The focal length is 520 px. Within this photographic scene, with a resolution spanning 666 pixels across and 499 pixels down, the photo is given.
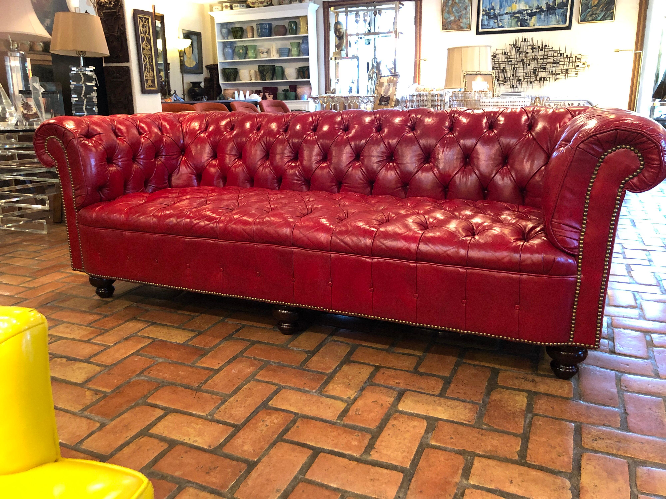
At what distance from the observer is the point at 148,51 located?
5.71 meters

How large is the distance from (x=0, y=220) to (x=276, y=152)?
2923 mm

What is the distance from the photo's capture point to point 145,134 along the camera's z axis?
2.96 m

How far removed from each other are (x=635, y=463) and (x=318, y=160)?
198 cm

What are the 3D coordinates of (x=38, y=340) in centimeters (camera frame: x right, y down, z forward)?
(-46, 14, 82)

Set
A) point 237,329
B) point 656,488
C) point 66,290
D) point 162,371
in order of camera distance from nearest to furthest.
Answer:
point 656,488, point 162,371, point 237,329, point 66,290

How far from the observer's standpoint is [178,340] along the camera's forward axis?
2268mm

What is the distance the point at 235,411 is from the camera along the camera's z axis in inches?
68.4

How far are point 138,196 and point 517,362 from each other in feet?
6.56

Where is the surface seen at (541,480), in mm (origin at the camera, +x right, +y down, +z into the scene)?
(557, 619, 1398)

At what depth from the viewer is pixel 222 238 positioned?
2293 millimetres

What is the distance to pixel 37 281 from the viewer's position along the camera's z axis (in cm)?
305

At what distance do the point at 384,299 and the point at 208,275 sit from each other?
32.9 inches

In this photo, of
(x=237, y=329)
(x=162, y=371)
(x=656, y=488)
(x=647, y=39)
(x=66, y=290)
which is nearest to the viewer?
(x=656, y=488)

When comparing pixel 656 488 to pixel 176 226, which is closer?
pixel 656 488

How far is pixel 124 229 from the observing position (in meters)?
2.51

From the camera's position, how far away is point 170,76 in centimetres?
929

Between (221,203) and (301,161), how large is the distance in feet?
1.92

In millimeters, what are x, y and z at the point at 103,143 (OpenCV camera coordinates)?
(-1173, -539, 2670)

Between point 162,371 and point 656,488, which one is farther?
point 162,371

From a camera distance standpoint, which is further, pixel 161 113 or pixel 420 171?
pixel 161 113

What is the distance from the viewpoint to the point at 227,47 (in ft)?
32.4

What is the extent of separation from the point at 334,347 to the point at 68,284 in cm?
173
